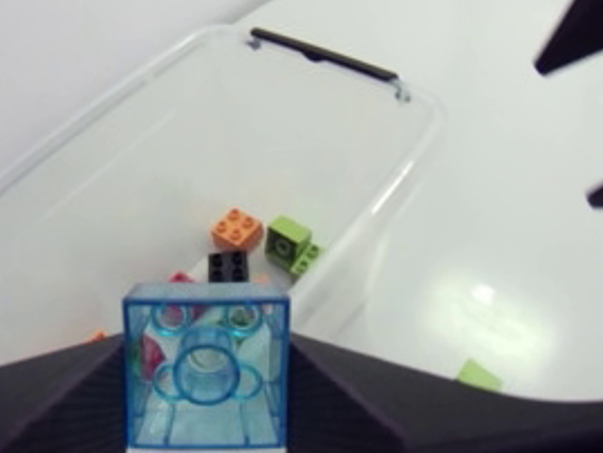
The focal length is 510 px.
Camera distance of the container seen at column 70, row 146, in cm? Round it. ~28 cm
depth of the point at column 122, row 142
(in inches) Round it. ~12 in
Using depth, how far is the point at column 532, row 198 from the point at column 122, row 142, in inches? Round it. ~15 in
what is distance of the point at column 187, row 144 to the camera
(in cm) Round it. ~36 cm
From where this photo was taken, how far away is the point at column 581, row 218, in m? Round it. ~0.44 m
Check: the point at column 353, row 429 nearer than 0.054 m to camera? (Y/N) N
